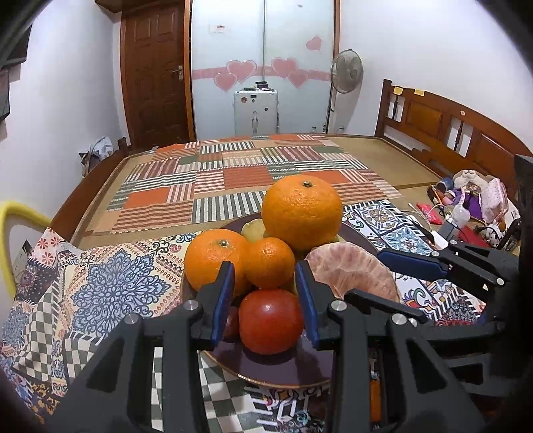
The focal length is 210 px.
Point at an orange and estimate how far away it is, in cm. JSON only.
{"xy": [302, 208], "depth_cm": 14.2}
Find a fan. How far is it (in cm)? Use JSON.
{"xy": [346, 66], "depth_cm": 129.1}
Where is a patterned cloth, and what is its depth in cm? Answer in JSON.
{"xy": [208, 181], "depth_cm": 75.0}
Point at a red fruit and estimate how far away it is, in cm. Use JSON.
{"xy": [270, 320], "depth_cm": 11.5}
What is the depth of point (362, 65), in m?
1.328
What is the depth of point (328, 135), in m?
1.332
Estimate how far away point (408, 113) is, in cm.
108.2
